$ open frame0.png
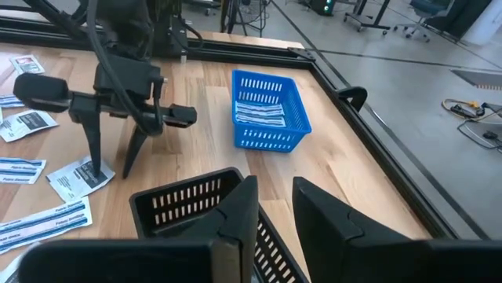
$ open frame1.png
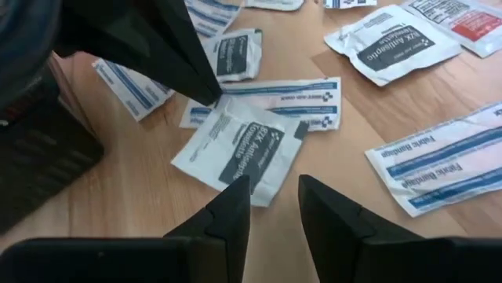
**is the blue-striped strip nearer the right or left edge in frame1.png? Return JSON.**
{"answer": "right"}

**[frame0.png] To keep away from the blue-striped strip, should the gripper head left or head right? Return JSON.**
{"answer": "right"}

